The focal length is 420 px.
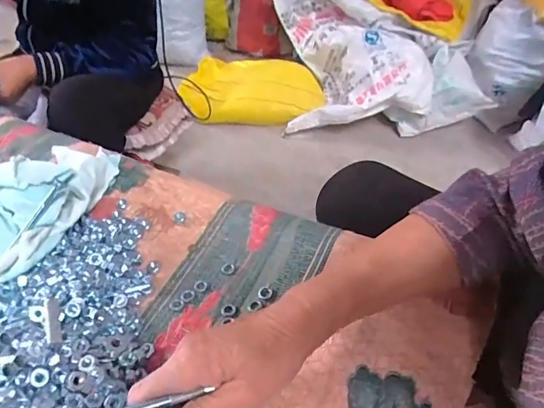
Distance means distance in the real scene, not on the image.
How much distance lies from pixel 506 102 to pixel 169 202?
4.760 ft

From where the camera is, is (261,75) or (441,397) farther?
(261,75)

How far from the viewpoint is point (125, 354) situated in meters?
0.360

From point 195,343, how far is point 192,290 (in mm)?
145

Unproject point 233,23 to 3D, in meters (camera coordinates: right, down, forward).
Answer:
(-0.176, -0.828, 1.909)

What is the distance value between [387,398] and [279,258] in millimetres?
161

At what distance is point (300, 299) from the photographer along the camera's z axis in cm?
30.8

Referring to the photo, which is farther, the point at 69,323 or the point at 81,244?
the point at 81,244

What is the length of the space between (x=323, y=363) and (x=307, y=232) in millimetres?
145

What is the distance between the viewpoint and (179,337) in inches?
15.06

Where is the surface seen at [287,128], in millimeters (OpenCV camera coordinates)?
(55, -269, 1495)

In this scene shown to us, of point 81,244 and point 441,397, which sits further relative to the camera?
point 81,244

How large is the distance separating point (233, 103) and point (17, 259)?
1232 mm

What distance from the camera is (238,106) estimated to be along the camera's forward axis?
1556mm

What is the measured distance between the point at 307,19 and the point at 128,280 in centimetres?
144.0

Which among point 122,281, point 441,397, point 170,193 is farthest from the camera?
point 170,193

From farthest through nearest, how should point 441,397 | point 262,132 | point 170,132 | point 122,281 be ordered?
point 262,132, point 170,132, point 122,281, point 441,397

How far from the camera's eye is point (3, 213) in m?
0.425

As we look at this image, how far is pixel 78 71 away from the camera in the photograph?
779 mm

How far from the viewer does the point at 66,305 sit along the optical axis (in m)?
0.376

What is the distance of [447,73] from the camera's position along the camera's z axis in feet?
5.058

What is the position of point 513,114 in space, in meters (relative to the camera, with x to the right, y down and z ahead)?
(0.858, -0.318, 1.522)

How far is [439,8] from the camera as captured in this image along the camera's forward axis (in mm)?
1743
